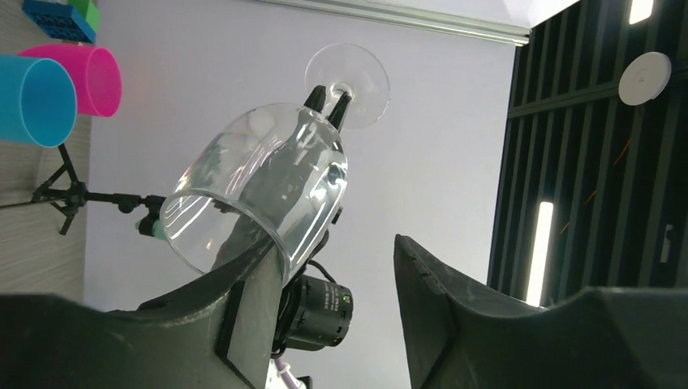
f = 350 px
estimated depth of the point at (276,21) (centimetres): 76.6
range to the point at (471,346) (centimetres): 5.6
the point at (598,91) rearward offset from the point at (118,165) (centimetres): 111.2
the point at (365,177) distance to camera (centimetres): 82.3
